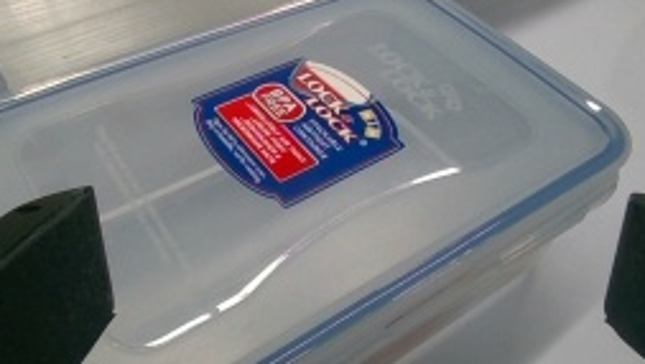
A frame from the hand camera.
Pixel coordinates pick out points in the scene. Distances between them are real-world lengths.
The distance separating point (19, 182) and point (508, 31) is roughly 280 millimetres.
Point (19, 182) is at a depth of 168 millimetres.
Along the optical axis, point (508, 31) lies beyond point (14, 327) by 269 millimetres.
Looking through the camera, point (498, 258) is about 160 millimetres away.
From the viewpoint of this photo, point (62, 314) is 79 millimetres away.
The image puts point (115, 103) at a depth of 189 millimetres.
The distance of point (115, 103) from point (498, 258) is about 134 millimetres.
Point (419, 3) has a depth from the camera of 232 millimetres.
